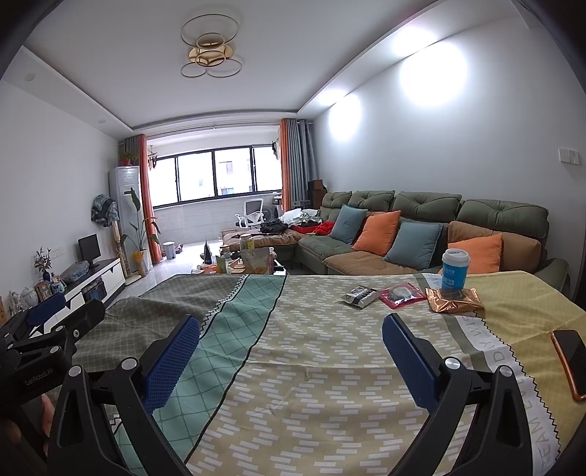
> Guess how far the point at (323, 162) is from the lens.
The point at (323, 162) lies at roughly 3.55 meters from the camera.
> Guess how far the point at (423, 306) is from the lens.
The point at (423, 306) lies at roughly 0.31 meters from the camera.
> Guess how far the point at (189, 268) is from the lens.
The point at (189, 268) lies at roughly 3.07 meters from the camera.
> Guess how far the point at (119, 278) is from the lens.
The point at (119, 278) lies at roughly 2.24 meters from the camera.
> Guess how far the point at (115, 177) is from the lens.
The point at (115, 177) lies at roughly 2.50 meters from the camera.
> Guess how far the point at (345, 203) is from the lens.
The point at (345, 203) lies at roughly 2.64 meters from the camera.
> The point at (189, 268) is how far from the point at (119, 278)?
The straight-line distance between the point at (119, 278) and the point at (189, 268) is 1.08 meters.
